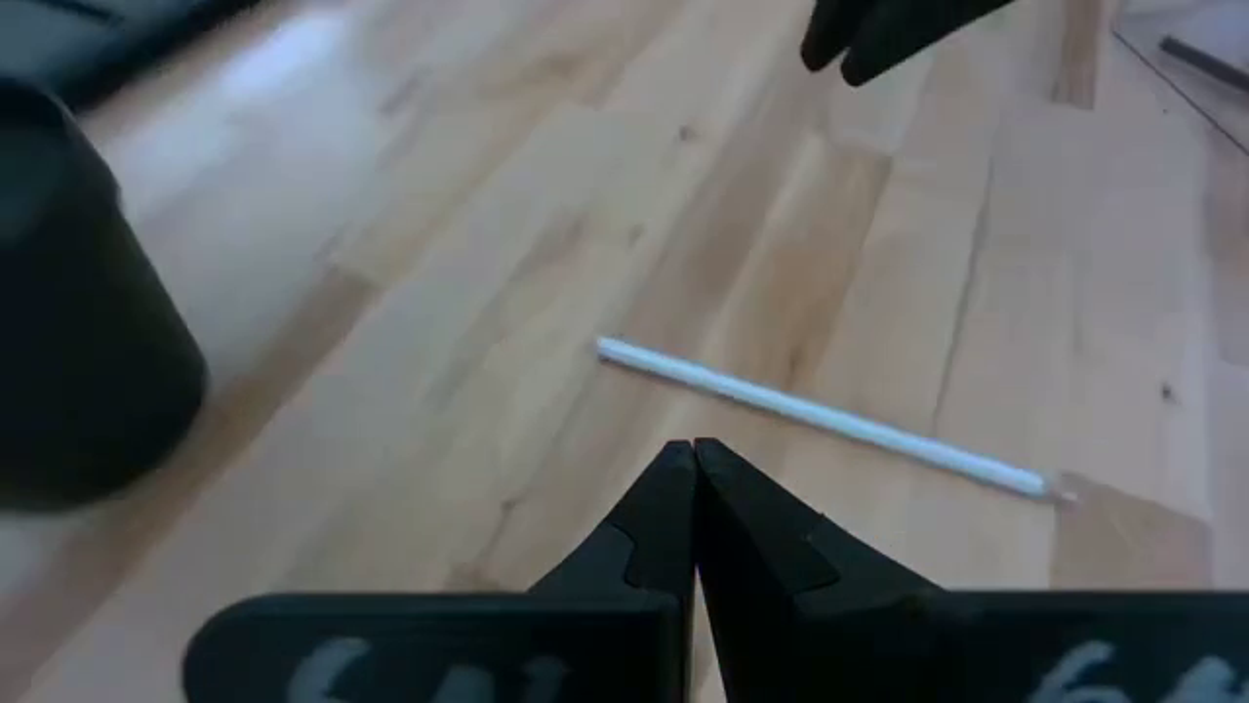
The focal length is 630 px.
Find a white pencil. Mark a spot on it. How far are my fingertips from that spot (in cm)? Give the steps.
Where the fingertips would meet: pixel (689, 467), depth ≈ 11.0 cm
White pencil: pixel (978, 467), depth ≈ 21.8 cm
Ahead = object depth − fingertip depth = 21.8 − 11.0 = 10.8 cm
Right of the fingertips ≈ 11.1 cm
Down from the fingertips ≈ 1.9 cm
Distance = √(ahead² + right² + down²) = √(10.8² + 11.1² + 1.9²) = 15.6 cm
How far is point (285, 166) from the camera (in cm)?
31.3
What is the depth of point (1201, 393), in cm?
23.6
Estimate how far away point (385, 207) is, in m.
0.296
